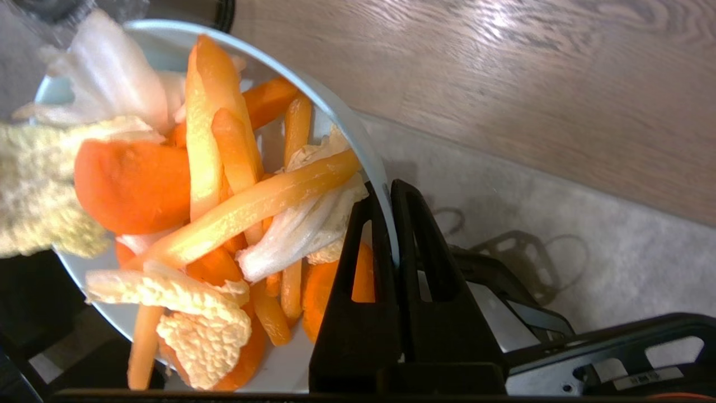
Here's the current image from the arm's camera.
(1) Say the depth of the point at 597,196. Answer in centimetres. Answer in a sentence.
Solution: The z-distance from the camera to the point at 597,196 is 69.7 centimetres.
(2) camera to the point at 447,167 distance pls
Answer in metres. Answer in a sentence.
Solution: The estimated depth of the point at 447,167 from the camera is 0.753 metres.
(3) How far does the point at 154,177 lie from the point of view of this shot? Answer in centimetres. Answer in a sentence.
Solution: In camera coordinates, the point at 154,177 has a depth of 11.6 centimetres.
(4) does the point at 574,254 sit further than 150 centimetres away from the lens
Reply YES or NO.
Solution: NO
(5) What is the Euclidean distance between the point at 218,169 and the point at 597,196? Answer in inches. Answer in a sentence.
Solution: distance from the point at 218,169 to the point at 597,196 is roughly 30.5 inches
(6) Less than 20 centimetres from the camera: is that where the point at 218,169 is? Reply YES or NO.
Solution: YES
